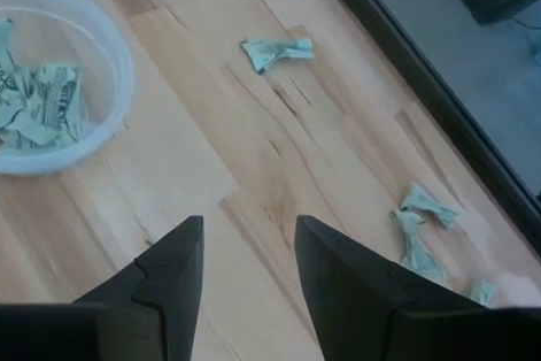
In the tool frame, what's the up-or-down component of the offset to the dark frame rail @ (539, 228) from the tool axis?
A) 0.12 metres down
B) 0.12 metres up
A
What's the sideways correction so the jaws line up with the dark frame rail @ (539, 228)?
A) 0.29 metres to the right
B) 0.29 metres to the left
A
how far is the dark frame rail @ (539, 228) in front of gripper along the direction its pointing
A) 0.11 metres
B) 0.39 metres
C) 0.75 metres
D) 0.20 metres
D
